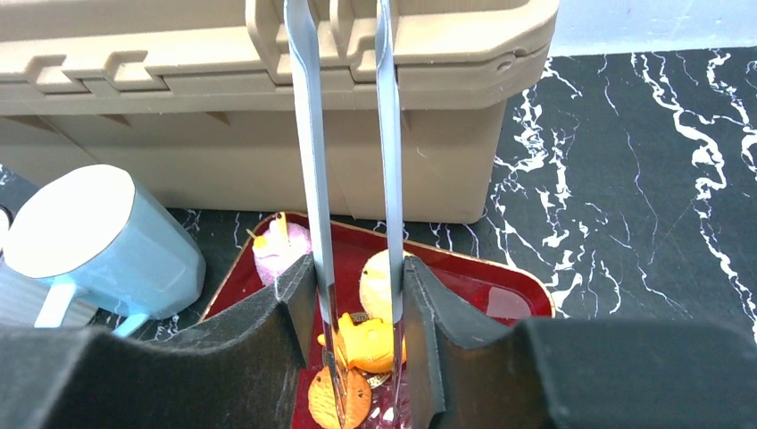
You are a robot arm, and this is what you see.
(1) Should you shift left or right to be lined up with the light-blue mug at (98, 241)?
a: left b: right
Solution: a
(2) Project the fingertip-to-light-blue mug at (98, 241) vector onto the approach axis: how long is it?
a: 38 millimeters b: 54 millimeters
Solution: b
